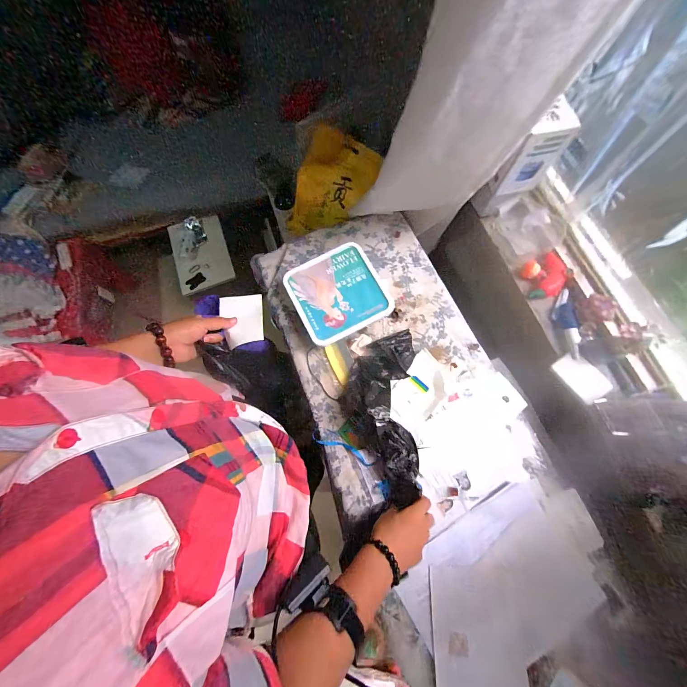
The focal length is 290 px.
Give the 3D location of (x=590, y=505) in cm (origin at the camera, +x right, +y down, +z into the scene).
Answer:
(46.8, 30.7, 55.3)

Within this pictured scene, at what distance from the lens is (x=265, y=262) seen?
2.410ft

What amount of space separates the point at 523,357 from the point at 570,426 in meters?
0.154

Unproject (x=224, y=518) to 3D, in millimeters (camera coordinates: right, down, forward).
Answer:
(-100, 147, 246)

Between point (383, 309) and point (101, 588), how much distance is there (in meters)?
0.551

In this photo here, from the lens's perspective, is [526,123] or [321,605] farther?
[526,123]

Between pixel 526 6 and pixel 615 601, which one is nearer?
pixel 526 6

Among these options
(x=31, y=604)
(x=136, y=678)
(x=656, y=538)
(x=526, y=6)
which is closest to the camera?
(x=31, y=604)

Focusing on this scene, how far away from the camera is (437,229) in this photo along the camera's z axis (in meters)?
0.755

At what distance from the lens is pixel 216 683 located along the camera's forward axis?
0.202m

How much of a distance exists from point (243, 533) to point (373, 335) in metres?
0.471

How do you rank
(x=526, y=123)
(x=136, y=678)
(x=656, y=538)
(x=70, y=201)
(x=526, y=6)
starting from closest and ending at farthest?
(x=136, y=678) → (x=526, y=6) → (x=526, y=123) → (x=656, y=538) → (x=70, y=201)

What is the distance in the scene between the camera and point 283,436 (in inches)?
17.44

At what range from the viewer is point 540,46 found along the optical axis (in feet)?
1.054

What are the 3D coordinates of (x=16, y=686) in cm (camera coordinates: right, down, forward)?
(-13.9, 14.6, 12.4)

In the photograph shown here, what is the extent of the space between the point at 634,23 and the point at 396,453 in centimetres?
78.6

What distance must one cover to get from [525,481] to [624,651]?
0.262 m

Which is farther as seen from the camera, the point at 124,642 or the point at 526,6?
the point at 526,6

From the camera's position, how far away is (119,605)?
0.167 meters

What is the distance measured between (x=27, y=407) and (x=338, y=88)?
46.2cm

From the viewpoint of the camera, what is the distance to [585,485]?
558mm

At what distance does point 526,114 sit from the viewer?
0.417 m

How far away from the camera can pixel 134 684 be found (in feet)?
0.521
